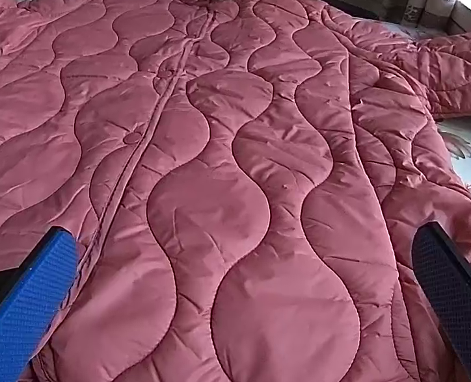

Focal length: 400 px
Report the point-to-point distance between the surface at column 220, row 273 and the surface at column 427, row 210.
13.7 cm.
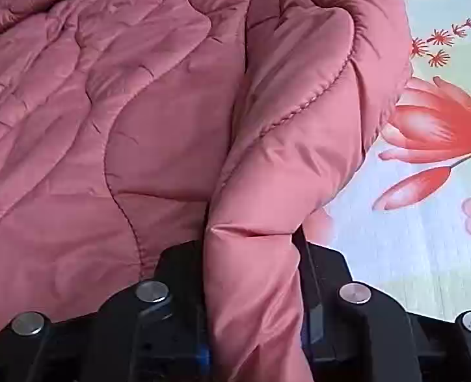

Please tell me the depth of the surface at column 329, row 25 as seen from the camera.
13.1 cm.
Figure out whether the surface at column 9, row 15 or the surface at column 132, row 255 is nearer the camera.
The surface at column 132, row 255.
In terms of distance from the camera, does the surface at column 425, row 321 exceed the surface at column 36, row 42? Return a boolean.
False
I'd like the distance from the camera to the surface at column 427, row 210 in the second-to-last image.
23.7 cm.
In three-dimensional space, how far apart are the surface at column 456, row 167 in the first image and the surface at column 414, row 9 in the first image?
38.3 cm.
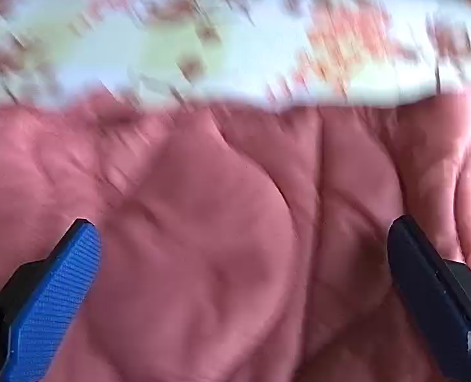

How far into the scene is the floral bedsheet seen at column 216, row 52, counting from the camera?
24.5 cm.
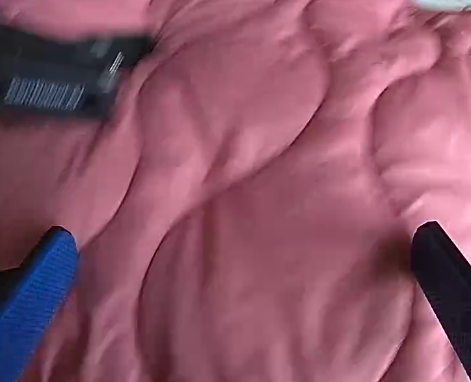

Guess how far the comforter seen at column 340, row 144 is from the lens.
13.3 cm.
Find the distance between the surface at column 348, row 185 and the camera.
12.7 cm.
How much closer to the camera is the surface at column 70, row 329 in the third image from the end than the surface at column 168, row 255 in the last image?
4.4 cm.
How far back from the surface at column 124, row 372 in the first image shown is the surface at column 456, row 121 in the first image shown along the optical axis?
19.1 cm.
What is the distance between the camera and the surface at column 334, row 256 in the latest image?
12.0 cm.
